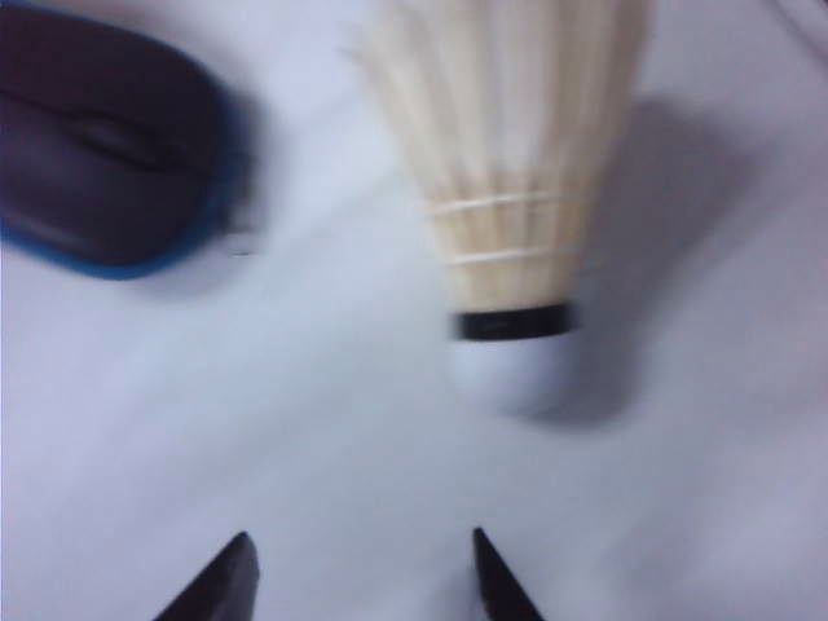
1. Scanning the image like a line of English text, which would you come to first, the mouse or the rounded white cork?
the mouse
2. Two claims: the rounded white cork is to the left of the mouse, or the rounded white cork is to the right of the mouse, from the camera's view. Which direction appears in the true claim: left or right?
right
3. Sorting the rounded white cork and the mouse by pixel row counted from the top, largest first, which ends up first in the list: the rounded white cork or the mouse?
the rounded white cork
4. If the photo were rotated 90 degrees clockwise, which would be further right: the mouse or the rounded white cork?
the mouse
